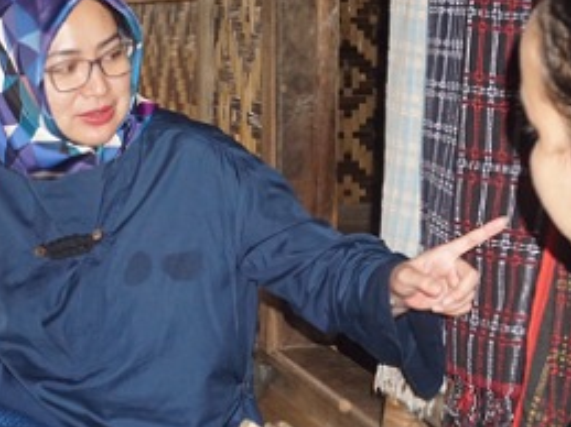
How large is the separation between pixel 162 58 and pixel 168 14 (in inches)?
8.2

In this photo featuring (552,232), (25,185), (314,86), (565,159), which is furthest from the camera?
(314,86)

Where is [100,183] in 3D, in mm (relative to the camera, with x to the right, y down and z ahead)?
(-352, -56, 2656)

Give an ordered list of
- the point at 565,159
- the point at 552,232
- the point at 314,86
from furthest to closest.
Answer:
the point at 314,86, the point at 552,232, the point at 565,159

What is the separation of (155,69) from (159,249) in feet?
11.8

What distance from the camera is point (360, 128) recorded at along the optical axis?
681cm

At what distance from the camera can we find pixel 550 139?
1.41 meters

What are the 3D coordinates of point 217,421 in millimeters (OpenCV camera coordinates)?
(-128, 391, 2612)

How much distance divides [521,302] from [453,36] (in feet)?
1.97

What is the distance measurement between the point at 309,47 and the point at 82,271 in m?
1.89

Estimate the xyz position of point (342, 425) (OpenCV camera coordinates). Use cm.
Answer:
(18, 68, 442)

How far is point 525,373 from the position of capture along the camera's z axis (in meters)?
2.56

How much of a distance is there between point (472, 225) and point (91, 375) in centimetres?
80

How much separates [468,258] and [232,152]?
539 mm

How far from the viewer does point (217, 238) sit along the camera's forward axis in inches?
103

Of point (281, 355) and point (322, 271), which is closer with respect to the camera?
point (322, 271)

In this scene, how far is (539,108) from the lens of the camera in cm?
142

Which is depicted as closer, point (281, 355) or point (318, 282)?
point (318, 282)

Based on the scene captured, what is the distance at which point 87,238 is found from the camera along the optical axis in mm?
2646

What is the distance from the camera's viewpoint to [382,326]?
92.2 inches

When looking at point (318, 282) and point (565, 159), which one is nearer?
point (565, 159)

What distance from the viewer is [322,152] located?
4487 millimetres

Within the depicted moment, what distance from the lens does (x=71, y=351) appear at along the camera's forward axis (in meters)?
2.64
